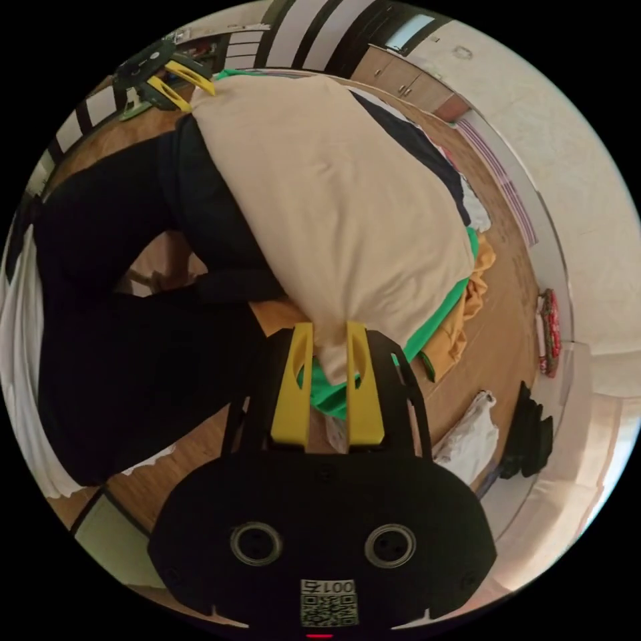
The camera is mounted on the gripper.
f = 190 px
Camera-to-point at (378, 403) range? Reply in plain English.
69mm from the camera.
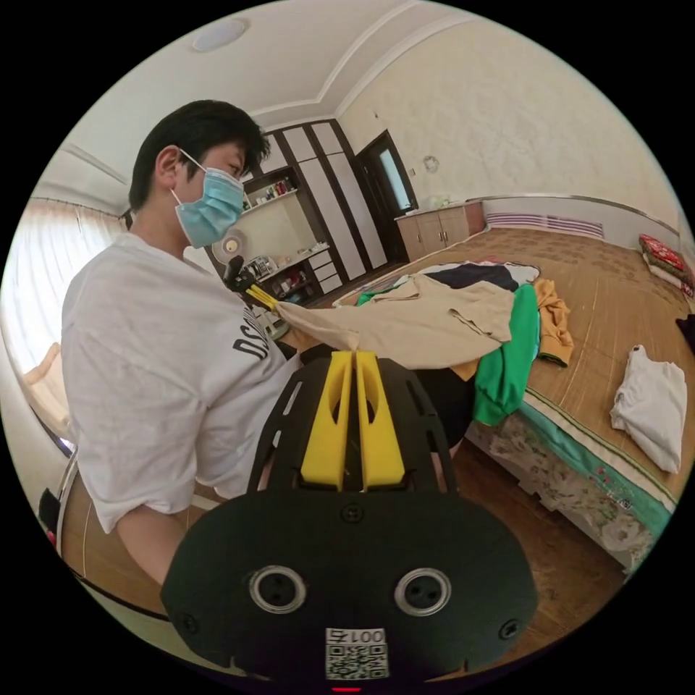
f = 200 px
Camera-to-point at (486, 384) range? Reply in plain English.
392mm from the camera.
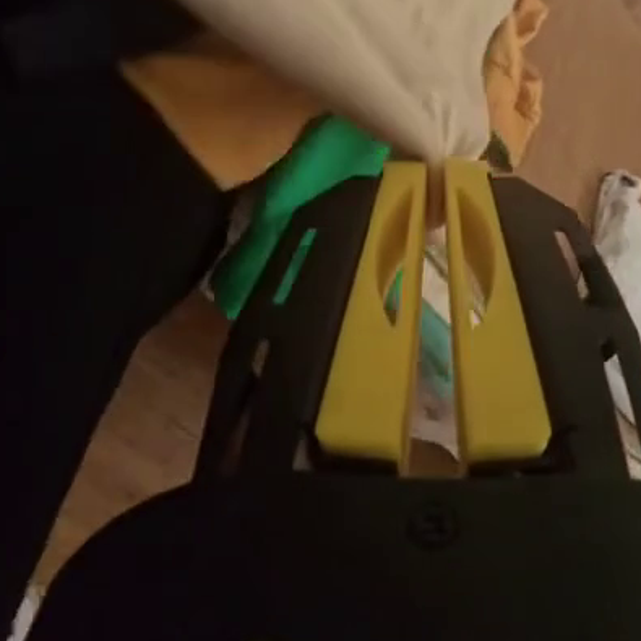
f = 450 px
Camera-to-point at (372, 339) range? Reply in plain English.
78mm from the camera.
